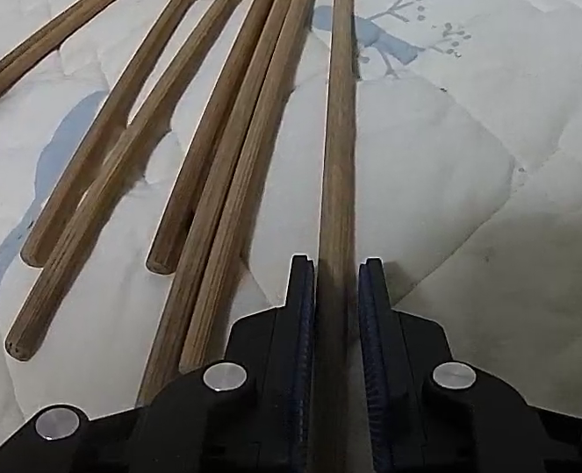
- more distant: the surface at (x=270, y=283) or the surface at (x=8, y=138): the surface at (x=8, y=138)
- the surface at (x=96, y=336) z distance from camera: 137 mm
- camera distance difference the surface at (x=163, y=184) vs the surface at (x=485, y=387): 85 mm
